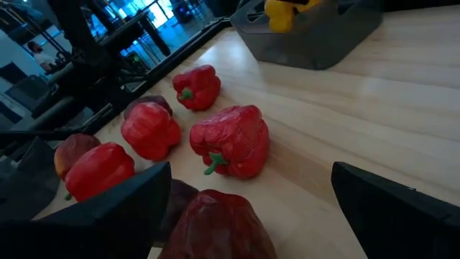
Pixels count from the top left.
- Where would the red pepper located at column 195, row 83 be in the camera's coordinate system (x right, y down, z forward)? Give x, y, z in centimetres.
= (-5.5, -7.4, 36.2)
